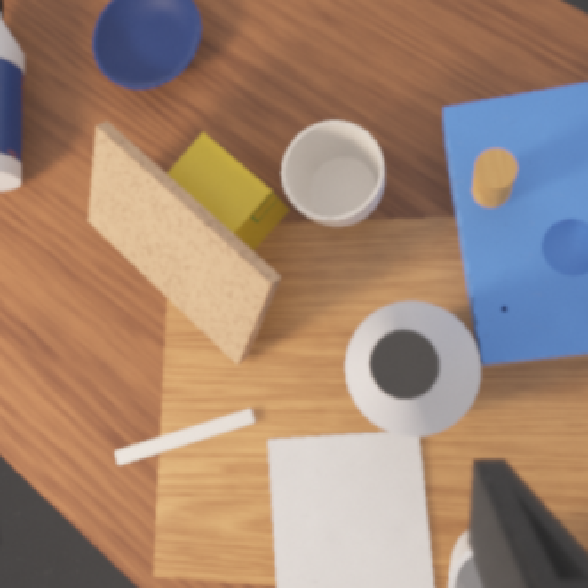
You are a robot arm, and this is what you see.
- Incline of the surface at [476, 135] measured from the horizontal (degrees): 0 deg
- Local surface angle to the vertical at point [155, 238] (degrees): 40 deg
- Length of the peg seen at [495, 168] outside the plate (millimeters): 48 millimetres
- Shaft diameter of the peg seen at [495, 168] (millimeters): 25 millimetres
